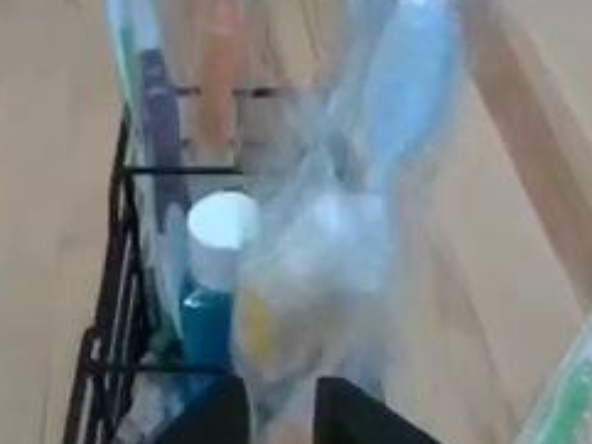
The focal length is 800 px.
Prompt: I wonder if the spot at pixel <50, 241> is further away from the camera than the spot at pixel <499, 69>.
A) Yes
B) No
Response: B)

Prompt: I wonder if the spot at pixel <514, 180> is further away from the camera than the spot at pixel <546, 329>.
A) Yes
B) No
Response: A)

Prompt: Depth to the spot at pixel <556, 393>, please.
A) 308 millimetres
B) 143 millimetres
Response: A)

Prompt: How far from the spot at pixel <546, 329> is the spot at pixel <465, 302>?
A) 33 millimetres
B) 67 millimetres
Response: A)

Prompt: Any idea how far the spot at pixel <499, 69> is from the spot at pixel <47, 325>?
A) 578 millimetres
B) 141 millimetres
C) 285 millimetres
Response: C)

